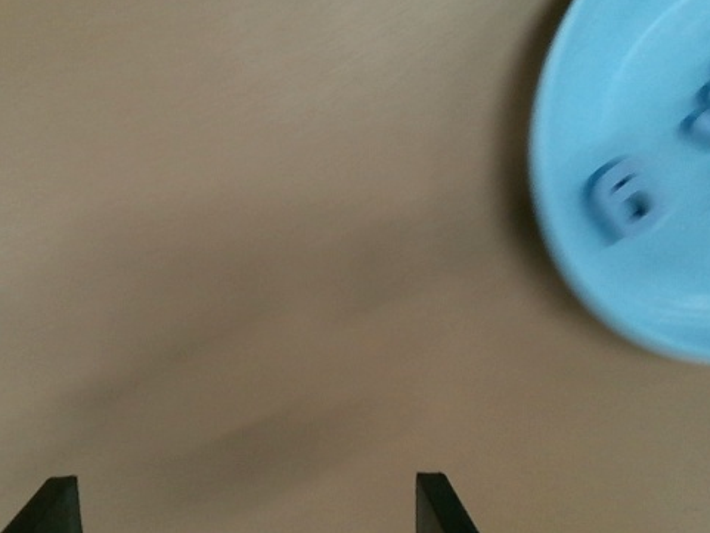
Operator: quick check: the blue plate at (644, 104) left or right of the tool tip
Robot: Going by the photo, right.
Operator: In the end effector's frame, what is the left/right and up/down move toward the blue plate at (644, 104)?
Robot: Move 162 millimeters right and 123 millimeters up.
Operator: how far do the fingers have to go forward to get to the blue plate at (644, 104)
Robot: The blue plate at (644, 104): 86 millimeters.
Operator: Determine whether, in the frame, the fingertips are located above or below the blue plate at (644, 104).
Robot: In the frame, the fingertips are below the blue plate at (644, 104).
